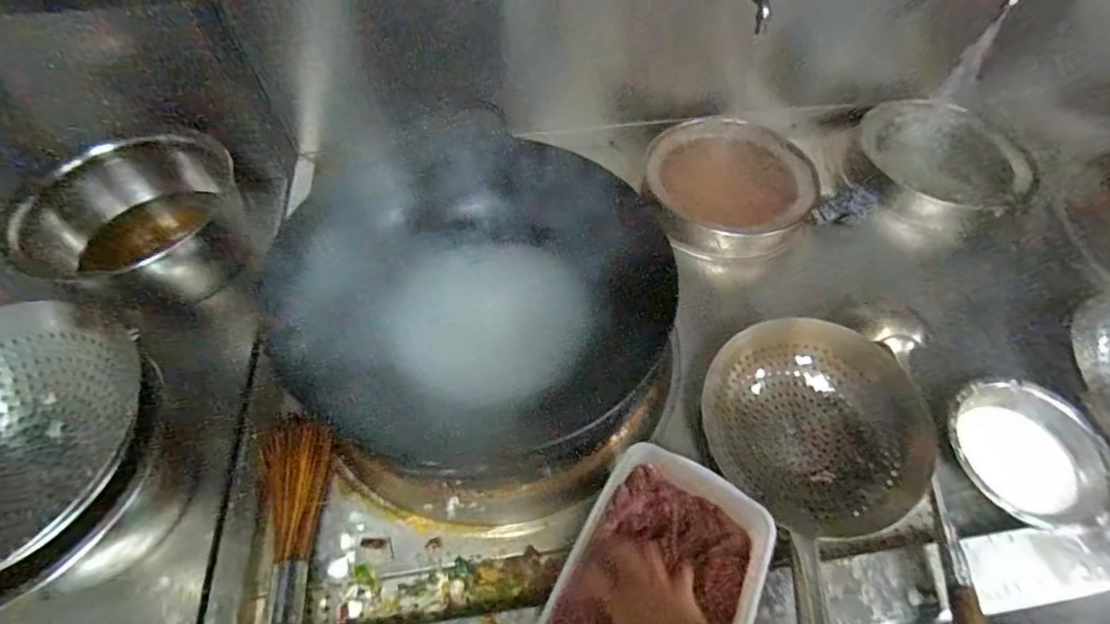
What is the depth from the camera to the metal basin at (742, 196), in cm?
95.3
